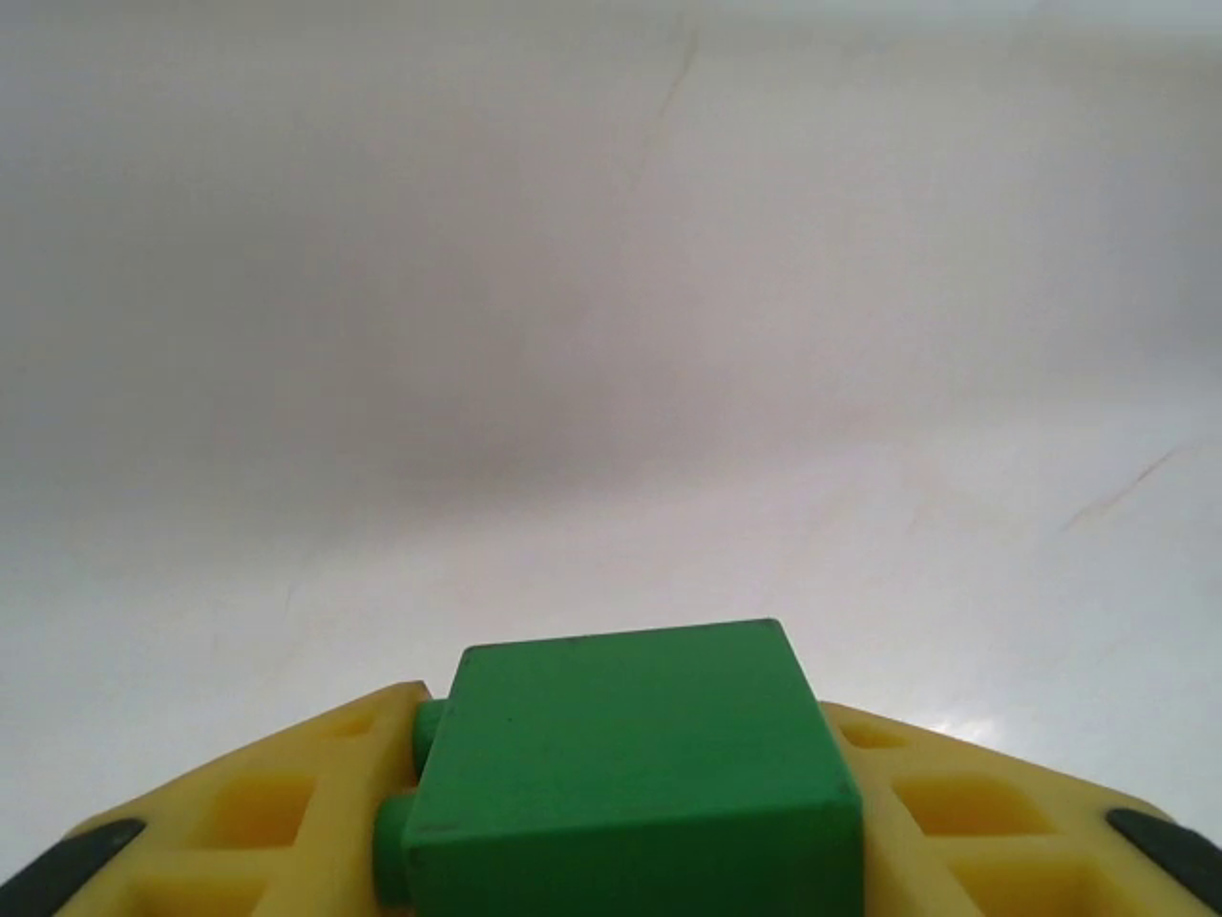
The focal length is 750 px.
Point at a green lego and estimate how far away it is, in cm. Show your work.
Position in the image: (652, 772)
Edges: (424, 768), (848, 768)
Apparent span = 848 − 424 = 424 px
Real span ≈ 3.5 cm
Depth = focal length × real span ÷ apparent span = 750 × 3.5 ÷ 424 = 6.2 cm
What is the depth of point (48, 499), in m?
0.168
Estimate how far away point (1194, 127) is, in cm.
19.4
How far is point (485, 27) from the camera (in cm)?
17.6
